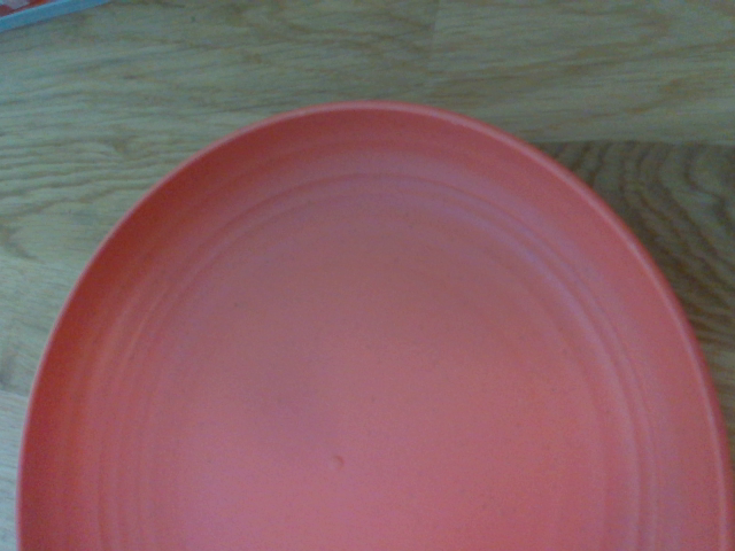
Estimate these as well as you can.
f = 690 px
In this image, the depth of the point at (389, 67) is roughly twenty-three centimetres.
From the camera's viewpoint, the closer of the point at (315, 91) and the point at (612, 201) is the point at (612, 201).
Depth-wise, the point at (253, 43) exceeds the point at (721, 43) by six centimetres.
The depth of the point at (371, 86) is twenty-three centimetres.
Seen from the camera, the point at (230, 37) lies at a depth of twenty-six centimetres.
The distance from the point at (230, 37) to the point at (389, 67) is seven centimetres.
